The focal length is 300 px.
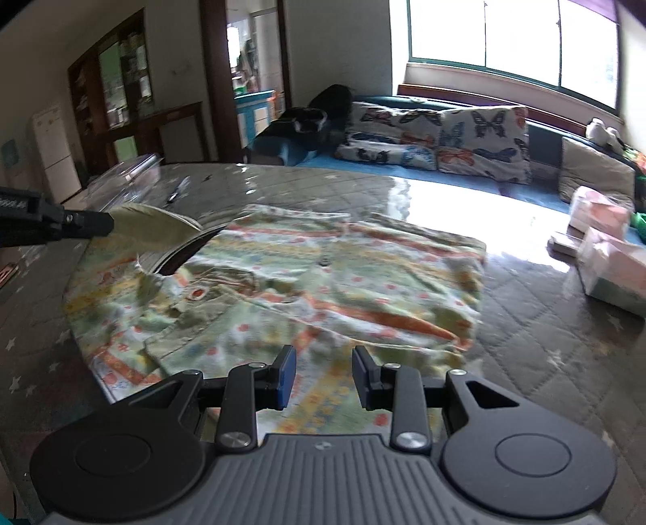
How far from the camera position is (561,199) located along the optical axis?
1.275 meters

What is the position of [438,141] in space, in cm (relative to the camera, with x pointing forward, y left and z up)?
(156.9, -69.4, 82.6)

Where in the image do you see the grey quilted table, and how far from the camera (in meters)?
[545, 323], 0.235 meters

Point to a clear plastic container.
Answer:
(129, 178)

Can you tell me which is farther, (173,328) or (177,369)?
(173,328)

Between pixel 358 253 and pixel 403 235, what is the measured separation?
2.55 inches

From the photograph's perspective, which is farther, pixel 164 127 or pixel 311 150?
pixel 164 127

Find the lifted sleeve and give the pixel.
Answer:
(158, 230)

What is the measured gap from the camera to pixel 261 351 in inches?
8.62

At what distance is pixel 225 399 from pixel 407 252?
29.1 centimetres

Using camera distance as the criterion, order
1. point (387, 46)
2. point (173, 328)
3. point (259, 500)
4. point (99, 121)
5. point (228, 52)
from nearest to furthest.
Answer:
point (259, 500), point (173, 328), point (387, 46), point (228, 52), point (99, 121)

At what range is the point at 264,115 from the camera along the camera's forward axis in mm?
3311

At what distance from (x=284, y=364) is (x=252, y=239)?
30.0 centimetres

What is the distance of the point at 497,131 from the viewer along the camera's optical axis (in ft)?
4.577

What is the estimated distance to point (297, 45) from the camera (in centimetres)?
172.4

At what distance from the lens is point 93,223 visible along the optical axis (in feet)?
0.581

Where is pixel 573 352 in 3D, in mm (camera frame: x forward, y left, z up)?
(202, -234, -67)

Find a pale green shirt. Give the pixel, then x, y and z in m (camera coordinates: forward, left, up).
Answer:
[307, 291], at (0.288, 0.014, -0.011)

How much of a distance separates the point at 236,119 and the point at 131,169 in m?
2.490

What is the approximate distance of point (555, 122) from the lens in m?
1.464

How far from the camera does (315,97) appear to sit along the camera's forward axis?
1.928m
